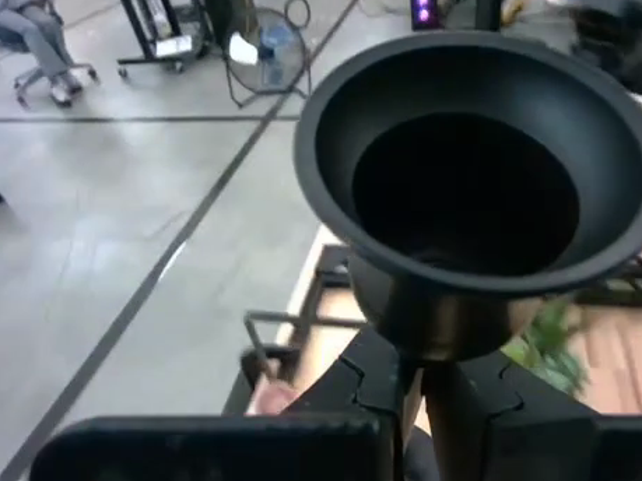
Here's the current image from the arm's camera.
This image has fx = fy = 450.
Question: How far does the camera sit from point [228, 313]?
Answer: 6.2 feet.

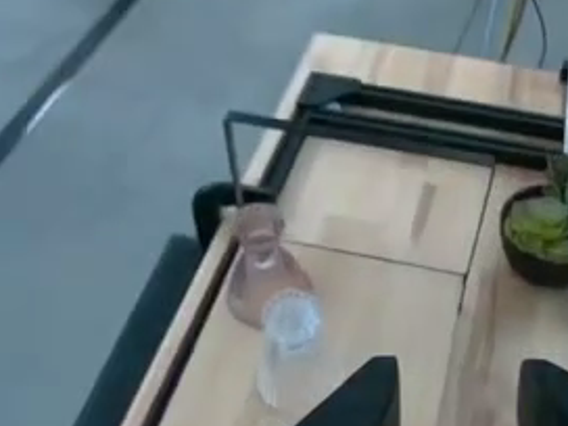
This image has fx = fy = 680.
Question: How far does the camera sit from point [508, 335]?
Answer: 1.9 feet.

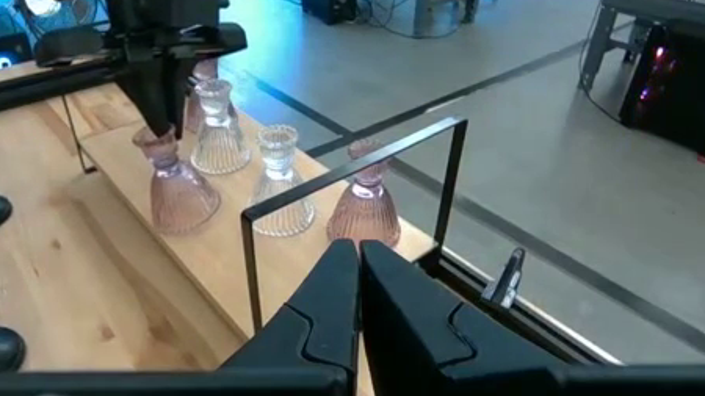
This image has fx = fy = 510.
Question: How far does the camera sit from point [448, 43]?
Answer: 12.0 feet.

